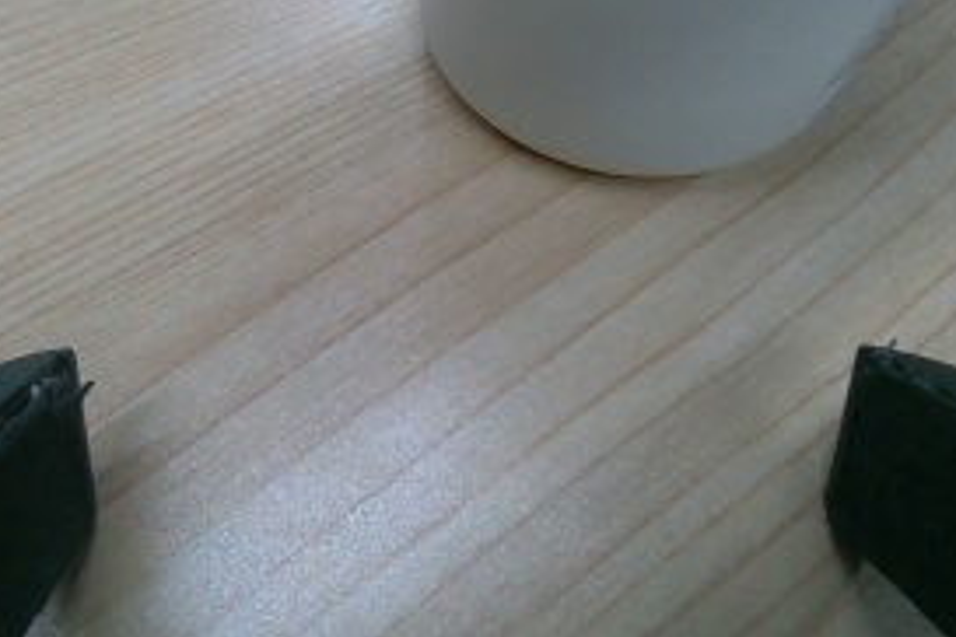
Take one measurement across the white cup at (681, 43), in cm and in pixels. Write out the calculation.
True size ≈ 6.5 cm
Edges: (428, 43), (873, 43)
Size in pixels = 873 - 428 = 445 px
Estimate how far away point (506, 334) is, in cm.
11.6
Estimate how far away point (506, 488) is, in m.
0.107
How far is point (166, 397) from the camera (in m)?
0.111
